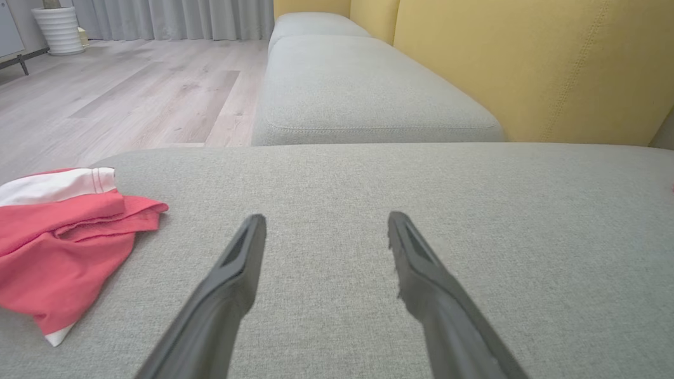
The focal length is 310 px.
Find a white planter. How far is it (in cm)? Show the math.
Pixel: (55, 19)
Endpoints: (43, 34), (76, 26)
Size in the image = sqrt((76 - 43)**2 + (34 - 26)**2) = 34 px
Real size ~ 27.7 cm
Distance from the camera = focal length * real size / size in the image = 310 * 27.7 / 34 = 252.6 cm
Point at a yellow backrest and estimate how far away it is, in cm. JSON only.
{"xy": [566, 35], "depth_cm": 57.2}
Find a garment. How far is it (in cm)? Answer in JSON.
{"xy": [24, 249], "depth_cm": 21.5}
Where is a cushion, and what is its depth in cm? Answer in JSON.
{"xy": [351, 92], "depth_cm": 72.1}
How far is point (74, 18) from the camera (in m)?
2.605
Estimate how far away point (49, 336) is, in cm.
20.5
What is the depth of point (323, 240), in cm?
28.7
